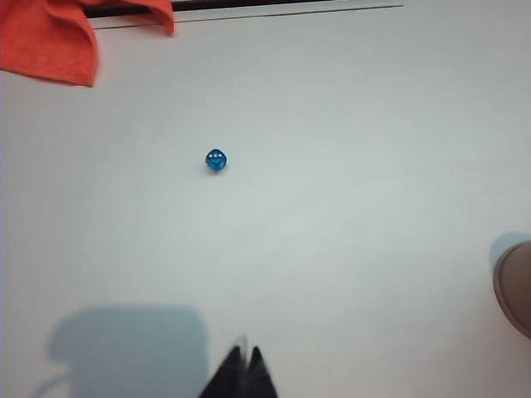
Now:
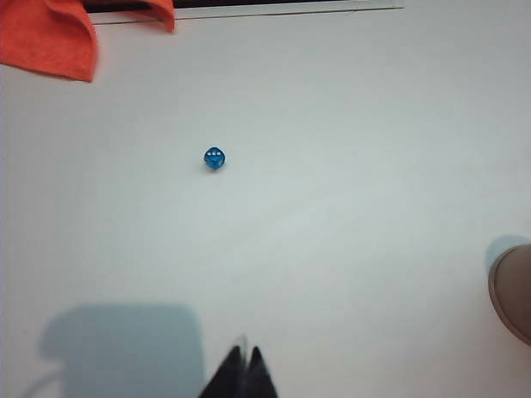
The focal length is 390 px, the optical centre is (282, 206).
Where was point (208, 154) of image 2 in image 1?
[209, 156]
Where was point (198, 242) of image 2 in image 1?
[201, 244]
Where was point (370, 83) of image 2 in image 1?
[370, 82]
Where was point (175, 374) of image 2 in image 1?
[180, 375]
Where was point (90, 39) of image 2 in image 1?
[90, 43]
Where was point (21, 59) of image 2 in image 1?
[22, 65]
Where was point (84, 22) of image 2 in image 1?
[83, 27]
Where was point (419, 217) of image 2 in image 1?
[421, 215]
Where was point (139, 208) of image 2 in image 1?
[141, 210]
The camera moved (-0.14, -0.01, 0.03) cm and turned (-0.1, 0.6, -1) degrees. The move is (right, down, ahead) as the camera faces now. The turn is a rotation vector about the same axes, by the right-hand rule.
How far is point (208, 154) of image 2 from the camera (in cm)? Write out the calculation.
Same point in image 1: (209, 156)
Lens distortion: small
Without the rotation = (209, 156) rotated by (0.1, -0.6, 1) degrees = (206, 154)
Shift in x = 206 - 208 = -2 px, too small to triangulate
Estimated depth ≈ 27.9 cm
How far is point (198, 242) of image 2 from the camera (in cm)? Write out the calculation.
Same point in image 1: (201, 244)
Lens distortion: small
Without the rotation = (201, 244) rotated by (0.1, -0.6, 1) degrees = (196, 242)
Shift in x = 196 - 198 = -2 px, too small to triangulate
Estimated depth ≈ 26.2 cm
